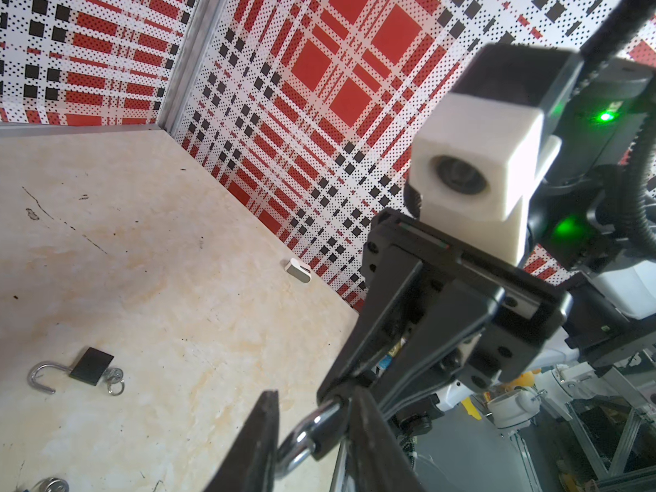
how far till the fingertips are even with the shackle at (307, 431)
5 millimetres.

